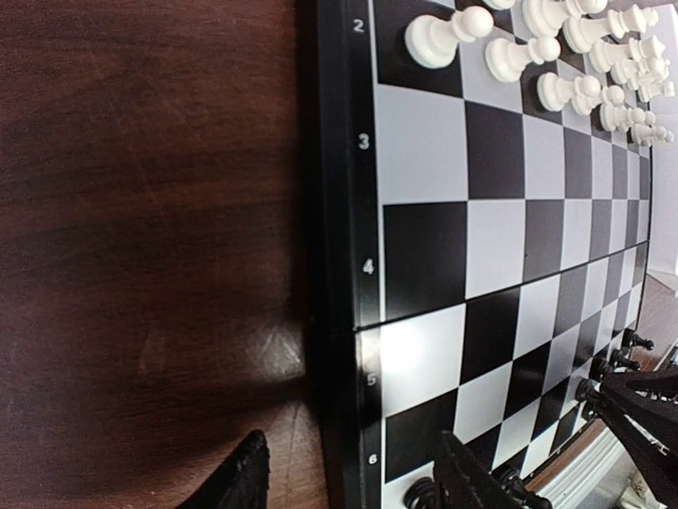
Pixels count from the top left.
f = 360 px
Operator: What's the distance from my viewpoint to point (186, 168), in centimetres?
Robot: Depth: 8.0 cm.
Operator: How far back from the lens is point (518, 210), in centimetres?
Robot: Roughly 11.7 cm.
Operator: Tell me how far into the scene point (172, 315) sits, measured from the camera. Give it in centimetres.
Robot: 8.4 cm.
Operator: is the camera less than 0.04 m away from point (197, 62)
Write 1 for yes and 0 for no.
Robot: 0
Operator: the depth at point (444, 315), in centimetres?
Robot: 10.8 cm or so.
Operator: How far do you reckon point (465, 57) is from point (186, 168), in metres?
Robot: About 0.088 m.
